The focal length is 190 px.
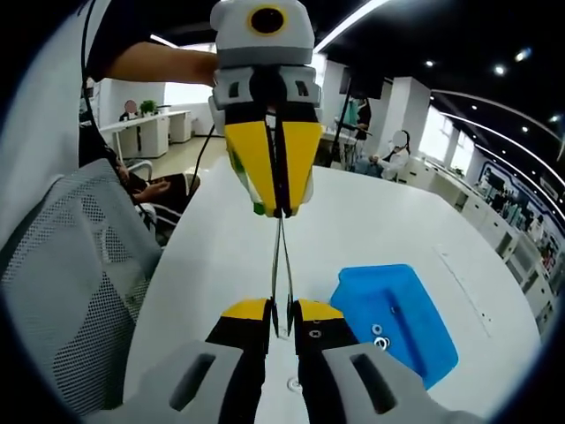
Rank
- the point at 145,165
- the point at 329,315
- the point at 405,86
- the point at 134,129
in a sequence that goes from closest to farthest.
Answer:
the point at 329,315, the point at 145,165, the point at 134,129, the point at 405,86

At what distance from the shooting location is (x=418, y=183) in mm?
2586

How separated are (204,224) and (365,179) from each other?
0.613m

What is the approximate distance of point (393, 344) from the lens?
159mm

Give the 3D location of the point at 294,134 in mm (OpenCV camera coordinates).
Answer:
(6, -43, 93)

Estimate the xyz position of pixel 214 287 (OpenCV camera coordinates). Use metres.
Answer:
(-0.084, 0.087, 0.206)

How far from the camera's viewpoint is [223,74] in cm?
10.8

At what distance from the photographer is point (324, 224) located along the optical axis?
14.25 inches

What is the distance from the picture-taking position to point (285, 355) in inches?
5.94

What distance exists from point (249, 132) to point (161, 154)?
11.462ft

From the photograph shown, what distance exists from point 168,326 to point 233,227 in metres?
0.195

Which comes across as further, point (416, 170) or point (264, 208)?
point (416, 170)

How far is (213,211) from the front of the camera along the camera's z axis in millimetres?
338

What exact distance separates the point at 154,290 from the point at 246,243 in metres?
0.157

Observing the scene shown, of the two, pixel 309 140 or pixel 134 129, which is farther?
pixel 134 129

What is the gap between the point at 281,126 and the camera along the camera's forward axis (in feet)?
0.309

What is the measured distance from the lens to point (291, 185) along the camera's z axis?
8.8 centimetres
